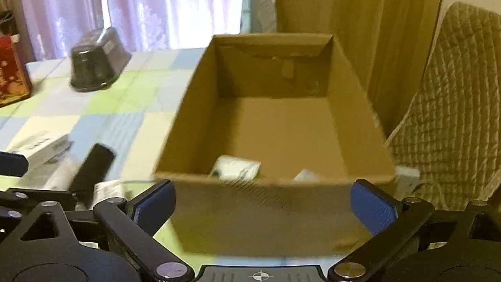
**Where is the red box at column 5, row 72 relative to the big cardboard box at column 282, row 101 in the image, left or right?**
Left.

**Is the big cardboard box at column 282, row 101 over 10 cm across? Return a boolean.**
True

